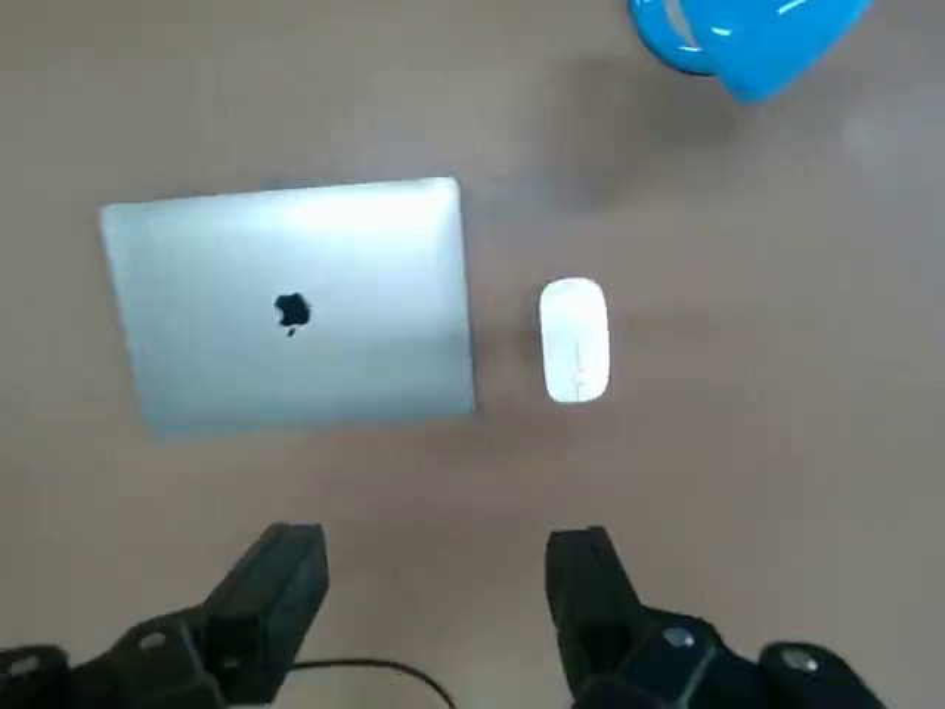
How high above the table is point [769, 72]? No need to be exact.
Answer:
Approximately 10 in
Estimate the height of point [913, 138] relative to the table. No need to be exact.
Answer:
Approximately 0 in
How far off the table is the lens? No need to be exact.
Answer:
Approximately 20 in
